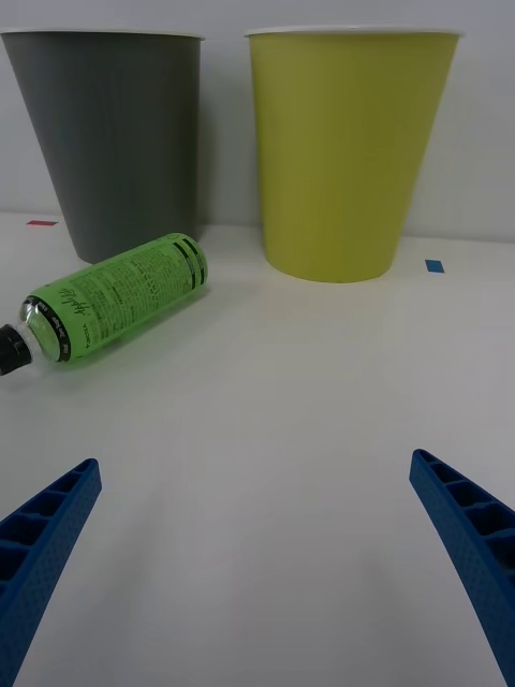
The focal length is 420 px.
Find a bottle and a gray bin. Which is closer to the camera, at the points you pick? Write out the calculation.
Bottle: pixel (83, 313), depth ≈ 31.2 cm
Gray bin: pixel (117, 136), depth ≈ 41.3 cm
Compare the depths: 31.2 < 41.3
Closer to the camera: bottle
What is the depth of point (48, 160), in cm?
45.4
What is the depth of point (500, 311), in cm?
41.5
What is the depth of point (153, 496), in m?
0.237
